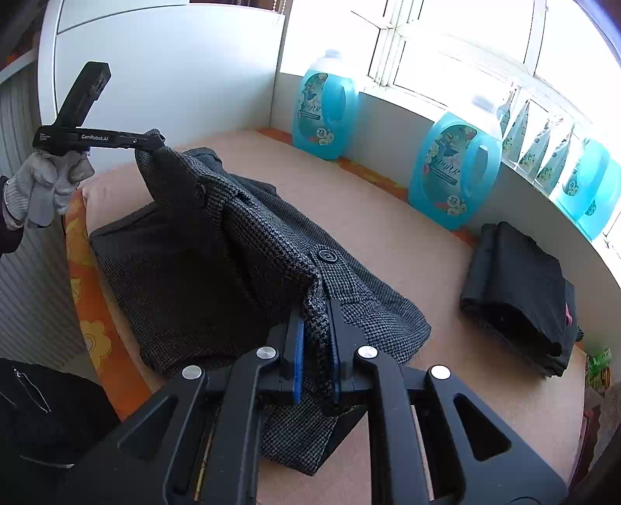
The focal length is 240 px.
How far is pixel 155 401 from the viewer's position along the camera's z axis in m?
0.047

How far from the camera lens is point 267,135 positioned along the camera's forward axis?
2.129ft

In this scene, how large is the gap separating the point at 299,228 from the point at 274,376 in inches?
10.07

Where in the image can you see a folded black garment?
[520,295]

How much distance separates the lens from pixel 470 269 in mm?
323

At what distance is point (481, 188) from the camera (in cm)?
36.7

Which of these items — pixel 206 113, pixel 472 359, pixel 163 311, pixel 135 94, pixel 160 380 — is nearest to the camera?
pixel 160 380

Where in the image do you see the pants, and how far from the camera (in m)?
(167, 280), 0.227 m

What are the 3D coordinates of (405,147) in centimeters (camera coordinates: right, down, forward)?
(21.6, -22.5, 48.5)

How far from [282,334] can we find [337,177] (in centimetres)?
45.1

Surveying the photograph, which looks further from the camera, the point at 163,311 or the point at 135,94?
the point at 135,94

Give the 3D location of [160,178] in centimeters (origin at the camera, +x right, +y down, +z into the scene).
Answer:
(-16.0, -7.2, 21.3)

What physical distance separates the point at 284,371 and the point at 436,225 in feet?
1.510

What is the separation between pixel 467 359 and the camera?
0.231 m

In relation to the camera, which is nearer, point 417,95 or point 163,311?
point 163,311

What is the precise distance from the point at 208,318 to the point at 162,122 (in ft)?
1.673

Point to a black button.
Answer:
(327, 256)

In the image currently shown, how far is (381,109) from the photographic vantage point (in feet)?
1.561

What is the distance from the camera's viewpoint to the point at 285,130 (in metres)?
0.690

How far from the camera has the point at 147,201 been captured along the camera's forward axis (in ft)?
1.098
